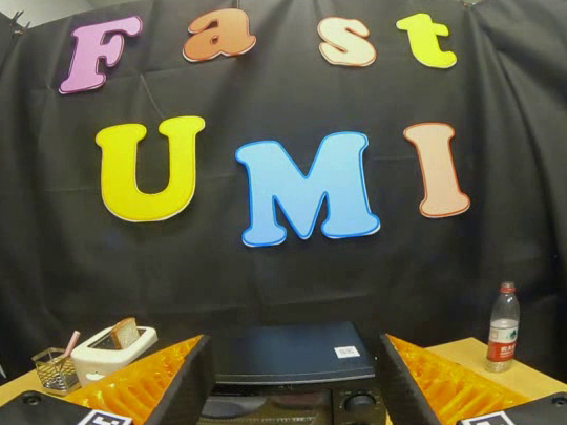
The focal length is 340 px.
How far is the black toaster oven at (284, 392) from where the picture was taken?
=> Close to 33.3 cm.
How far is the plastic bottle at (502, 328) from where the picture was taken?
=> Close to 52.3 cm.
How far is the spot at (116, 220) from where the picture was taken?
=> Close to 80.7 cm.
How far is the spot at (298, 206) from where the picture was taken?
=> Close to 83.4 cm.
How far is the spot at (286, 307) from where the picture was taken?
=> Close to 80.4 cm.
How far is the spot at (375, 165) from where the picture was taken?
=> Close to 86.1 cm.
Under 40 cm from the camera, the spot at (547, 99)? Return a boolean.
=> False
